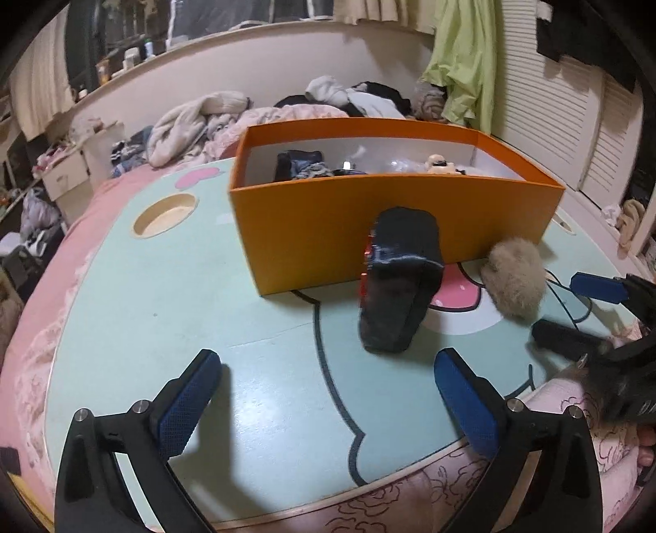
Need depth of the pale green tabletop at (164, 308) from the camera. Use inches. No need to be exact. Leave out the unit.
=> 5
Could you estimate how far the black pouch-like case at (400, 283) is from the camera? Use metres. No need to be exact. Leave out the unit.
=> 0.08
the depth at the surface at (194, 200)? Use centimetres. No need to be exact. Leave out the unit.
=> 22
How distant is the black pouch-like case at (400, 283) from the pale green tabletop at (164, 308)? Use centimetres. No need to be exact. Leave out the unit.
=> 14
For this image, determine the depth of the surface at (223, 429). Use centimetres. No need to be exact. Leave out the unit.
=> 9
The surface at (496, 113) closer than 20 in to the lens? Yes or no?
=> No.
